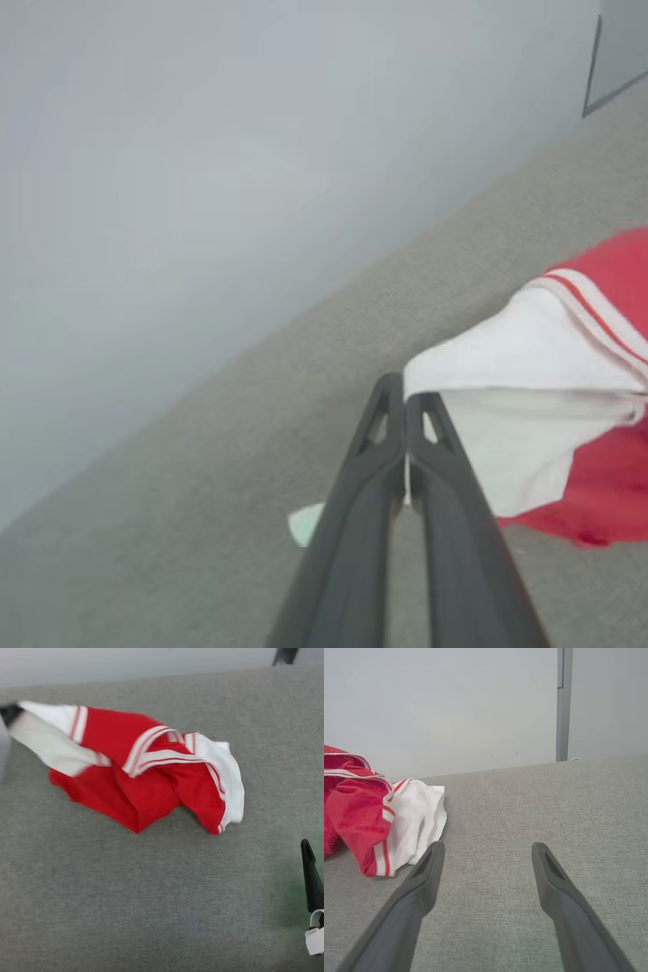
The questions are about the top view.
<question>the spot at <129, 544> further than 40 centimetres from cam
True or false?</question>
<answer>false</answer>
<question>Depth of the spot at <87, 586> from the viewer? A rough figure will do.</question>
<answer>~30 centimetres</answer>
<question>Of the two, the spot at <610, 538> and the spot at <339, 424>, which one is farther back?</question>
<answer>the spot at <339, 424></answer>
<question>Which of the spot at <647, 472> and the spot at <468, 164> is at the greater distance from the camera?</question>
<answer>the spot at <468, 164></answer>
<question>From the camera, how far is the spot at <568, 93>? A rough figure will do.</question>
<answer>~47 centimetres</answer>
<question>Calculate the distance from the spot at <129, 544> to the spot at <610, 538>. A rough figure will do.</question>
<answer>~28 centimetres</answer>
